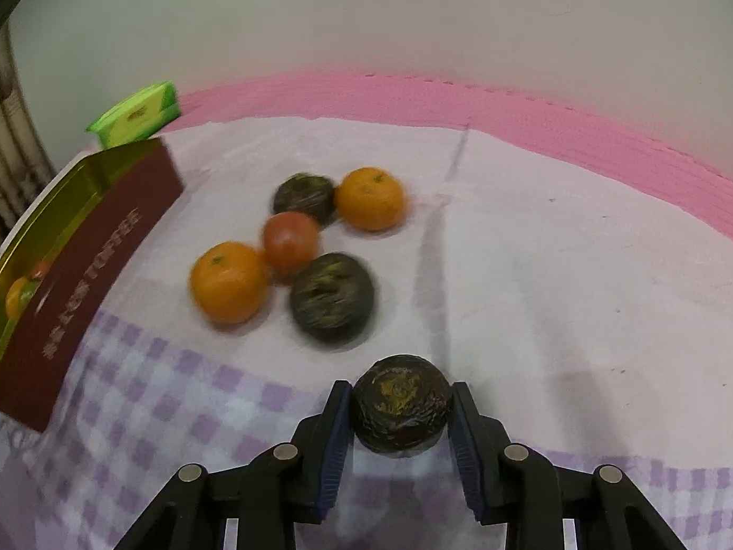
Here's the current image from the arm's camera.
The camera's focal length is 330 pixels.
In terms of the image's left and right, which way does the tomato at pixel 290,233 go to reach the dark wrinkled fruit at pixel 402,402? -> Right
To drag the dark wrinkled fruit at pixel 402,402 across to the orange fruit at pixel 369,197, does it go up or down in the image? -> Up
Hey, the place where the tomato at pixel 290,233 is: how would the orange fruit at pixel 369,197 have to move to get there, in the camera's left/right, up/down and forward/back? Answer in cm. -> Left: 3.6 centimetres, down: 2.2 centimetres and back: 1.6 centimetres
